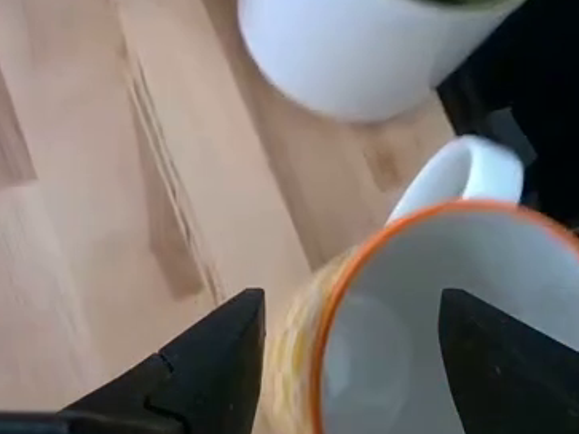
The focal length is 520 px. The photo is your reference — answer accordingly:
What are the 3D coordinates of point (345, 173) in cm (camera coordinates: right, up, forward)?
(2.5, 2.0, 23.3)

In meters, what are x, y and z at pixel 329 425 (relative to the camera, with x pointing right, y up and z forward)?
(0.016, -0.084, 0.206)

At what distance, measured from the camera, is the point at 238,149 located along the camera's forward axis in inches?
8.82

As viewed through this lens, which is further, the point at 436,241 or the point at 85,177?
the point at 85,177

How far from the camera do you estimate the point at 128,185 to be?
8.27 inches

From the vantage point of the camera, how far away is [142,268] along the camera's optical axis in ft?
0.669

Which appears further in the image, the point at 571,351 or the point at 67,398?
the point at 67,398

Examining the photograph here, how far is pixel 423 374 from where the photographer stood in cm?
21.9

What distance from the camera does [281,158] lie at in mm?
228

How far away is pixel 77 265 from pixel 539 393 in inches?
6.85

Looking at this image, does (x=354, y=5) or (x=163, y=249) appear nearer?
(x=354, y=5)

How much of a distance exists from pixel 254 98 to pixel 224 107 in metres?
0.015

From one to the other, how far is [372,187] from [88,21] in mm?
141

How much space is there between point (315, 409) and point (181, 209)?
0.413ft

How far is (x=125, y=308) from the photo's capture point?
0.654ft

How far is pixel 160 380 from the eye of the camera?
6.6cm

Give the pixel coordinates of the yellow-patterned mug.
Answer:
(397, 355)

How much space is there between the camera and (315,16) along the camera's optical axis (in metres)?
0.178
